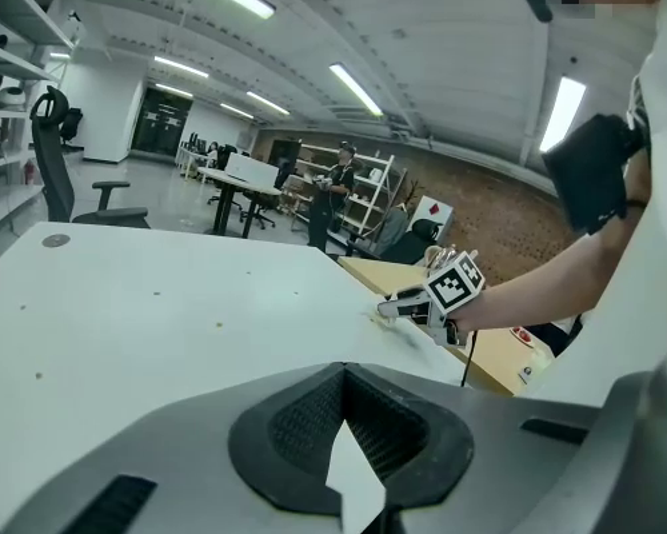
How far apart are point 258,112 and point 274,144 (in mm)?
1621

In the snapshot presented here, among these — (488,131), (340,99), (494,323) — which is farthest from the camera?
(340,99)

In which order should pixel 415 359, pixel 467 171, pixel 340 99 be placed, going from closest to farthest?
pixel 415 359 < pixel 467 171 < pixel 340 99

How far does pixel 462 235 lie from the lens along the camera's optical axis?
3041 mm

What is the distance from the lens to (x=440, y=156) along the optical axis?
3273 mm

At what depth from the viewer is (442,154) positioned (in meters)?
3.25

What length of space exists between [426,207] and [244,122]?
17.954 feet

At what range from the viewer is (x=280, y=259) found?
51.7 centimetres

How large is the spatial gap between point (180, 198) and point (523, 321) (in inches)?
172.57

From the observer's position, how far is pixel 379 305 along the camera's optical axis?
410 mm

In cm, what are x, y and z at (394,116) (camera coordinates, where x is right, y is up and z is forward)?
(115.4, 291.2, 328.4)

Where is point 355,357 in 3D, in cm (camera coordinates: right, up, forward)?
(3.4, -14.1, 29.9)

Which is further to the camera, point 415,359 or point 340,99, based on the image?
point 340,99

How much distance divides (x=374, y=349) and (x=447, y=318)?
5.55 inches

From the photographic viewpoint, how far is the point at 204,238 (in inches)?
17.58

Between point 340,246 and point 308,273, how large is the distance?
3.49 metres

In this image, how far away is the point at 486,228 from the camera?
110.01 inches

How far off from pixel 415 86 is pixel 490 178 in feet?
6.33

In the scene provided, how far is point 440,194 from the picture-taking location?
3.28 meters

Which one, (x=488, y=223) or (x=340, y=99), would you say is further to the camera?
(x=340, y=99)

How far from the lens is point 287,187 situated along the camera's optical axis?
4.82m

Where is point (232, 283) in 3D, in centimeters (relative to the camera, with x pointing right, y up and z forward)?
(-18.2, -3.0, 34.4)
